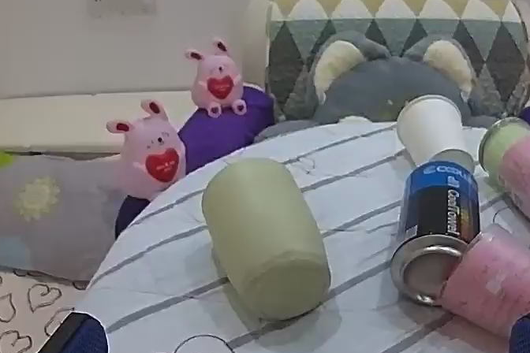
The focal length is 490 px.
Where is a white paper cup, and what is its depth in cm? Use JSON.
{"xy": [431, 129], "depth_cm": 46.2}
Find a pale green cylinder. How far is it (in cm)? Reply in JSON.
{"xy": [265, 232], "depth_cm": 31.0}
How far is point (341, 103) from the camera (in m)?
1.04
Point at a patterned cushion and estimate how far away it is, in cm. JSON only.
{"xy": [304, 19], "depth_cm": 115.3}
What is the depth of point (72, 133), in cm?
122.6
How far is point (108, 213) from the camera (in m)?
0.98
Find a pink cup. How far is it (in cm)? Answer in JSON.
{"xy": [497, 282], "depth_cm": 28.0}
